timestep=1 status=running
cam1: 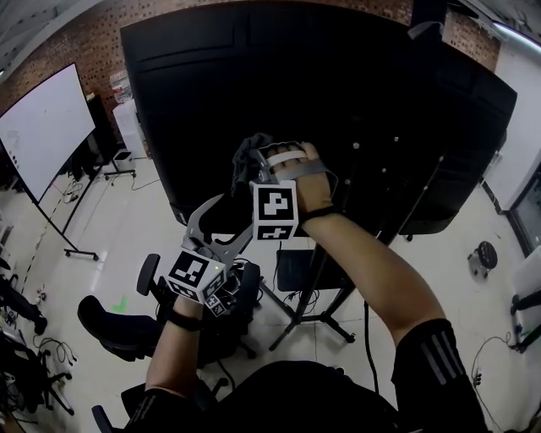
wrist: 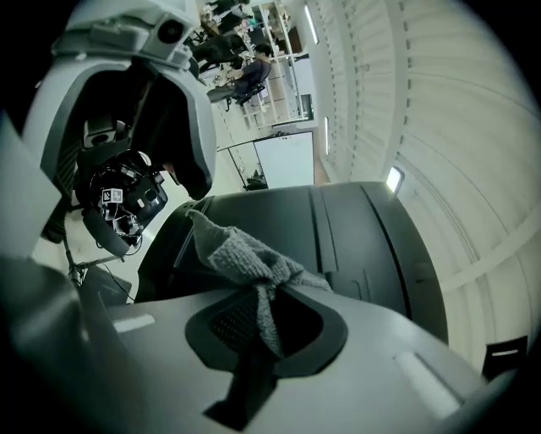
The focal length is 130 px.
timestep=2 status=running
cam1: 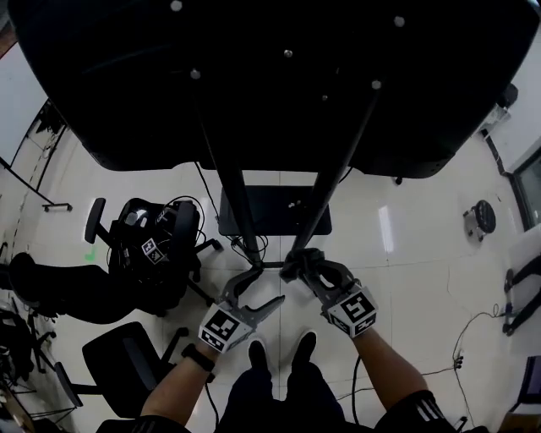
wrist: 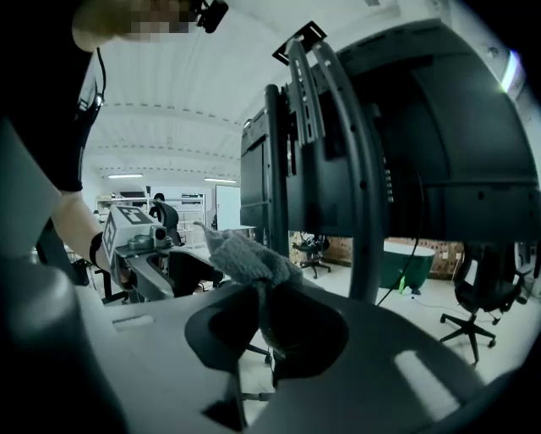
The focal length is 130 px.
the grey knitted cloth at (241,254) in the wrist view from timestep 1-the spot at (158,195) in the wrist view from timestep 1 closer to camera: the grey knitted cloth at (241,254) in the wrist view from timestep 1
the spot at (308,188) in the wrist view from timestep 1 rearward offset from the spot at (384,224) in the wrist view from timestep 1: 0.114 m
